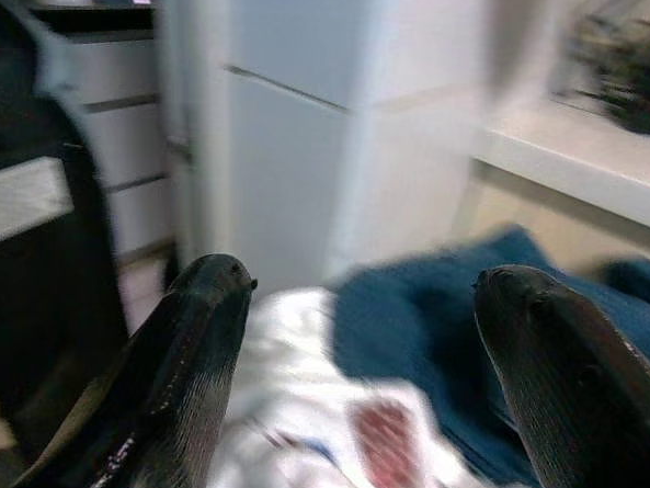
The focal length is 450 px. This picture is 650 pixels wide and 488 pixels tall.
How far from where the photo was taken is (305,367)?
8.52 inches

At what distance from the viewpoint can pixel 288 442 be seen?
0.597 feet

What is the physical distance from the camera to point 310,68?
25.2cm

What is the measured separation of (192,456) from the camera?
6.9 centimetres

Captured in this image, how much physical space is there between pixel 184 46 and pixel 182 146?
0.252ft

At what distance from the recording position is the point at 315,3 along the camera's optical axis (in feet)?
0.766

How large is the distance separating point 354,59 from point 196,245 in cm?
23.6

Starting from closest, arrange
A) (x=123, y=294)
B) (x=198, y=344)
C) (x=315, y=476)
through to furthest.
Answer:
(x=198, y=344) → (x=315, y=476) → (x=123, y=294)

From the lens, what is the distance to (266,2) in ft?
0.830

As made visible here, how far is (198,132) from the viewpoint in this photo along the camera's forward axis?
335 mm

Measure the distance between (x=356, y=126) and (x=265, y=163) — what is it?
74 mm

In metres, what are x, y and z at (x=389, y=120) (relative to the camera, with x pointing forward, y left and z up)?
(0.290, -0.043, 0.082)

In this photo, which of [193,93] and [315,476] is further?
[193,93]

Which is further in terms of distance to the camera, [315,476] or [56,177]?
[56,177]

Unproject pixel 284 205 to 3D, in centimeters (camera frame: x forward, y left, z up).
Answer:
(31.2, 2.9, 2.7)

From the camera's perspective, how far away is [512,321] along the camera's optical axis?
8.4cm

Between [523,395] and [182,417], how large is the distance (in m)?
0.060

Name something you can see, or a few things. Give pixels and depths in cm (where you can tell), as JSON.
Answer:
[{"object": "white cloth", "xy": [308, 417], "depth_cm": 19.3}, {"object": "blue garment", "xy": [440, 328]}]
